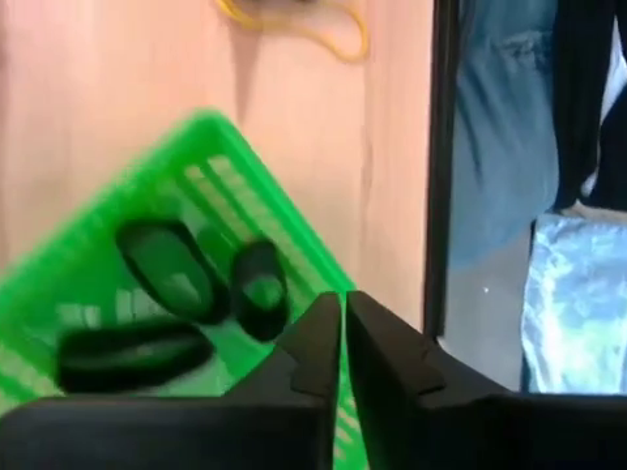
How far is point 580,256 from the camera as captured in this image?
159.7cm

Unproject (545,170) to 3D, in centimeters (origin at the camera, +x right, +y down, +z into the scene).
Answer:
(26.7, -7.4, 48.9)

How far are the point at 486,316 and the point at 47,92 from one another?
5.472 feet

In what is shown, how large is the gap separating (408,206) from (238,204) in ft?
0.418

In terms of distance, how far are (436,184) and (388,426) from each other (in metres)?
0.216

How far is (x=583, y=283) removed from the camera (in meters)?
1.601

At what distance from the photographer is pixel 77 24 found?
15.9cm

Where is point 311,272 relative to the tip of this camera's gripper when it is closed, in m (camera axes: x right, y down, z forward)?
(-0.009, -0.005, 0.065)

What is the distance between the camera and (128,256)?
0.527 ft

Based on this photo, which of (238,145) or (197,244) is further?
(197,244)

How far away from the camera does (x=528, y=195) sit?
1.593 feet

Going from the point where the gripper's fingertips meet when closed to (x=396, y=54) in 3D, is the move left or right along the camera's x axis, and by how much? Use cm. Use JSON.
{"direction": "right", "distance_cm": 3.9}

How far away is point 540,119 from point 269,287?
0.432 m

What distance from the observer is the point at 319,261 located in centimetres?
16.7

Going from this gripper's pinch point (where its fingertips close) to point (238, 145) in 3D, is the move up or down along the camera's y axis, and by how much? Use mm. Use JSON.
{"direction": "up", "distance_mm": 49}

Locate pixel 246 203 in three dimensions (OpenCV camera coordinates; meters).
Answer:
(-0.026, -0.012, 0.161)

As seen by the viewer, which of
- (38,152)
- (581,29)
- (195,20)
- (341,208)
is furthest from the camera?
(581,29)

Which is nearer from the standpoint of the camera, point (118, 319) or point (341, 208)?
point (118, 319)

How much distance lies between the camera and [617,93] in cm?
46.9

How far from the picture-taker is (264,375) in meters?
0.063

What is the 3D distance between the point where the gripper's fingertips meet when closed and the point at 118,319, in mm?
108

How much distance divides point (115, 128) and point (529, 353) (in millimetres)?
1962

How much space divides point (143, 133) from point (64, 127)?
1.13 inches

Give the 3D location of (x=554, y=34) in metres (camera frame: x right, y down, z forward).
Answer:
(0.263, -0.219, 0.464)

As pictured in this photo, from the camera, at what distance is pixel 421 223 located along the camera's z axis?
0.868 feet

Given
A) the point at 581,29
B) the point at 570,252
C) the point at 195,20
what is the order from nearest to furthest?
the point at 195,20 → the point at 581,29 → the point at 570,252

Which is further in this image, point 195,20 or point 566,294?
point 566,294
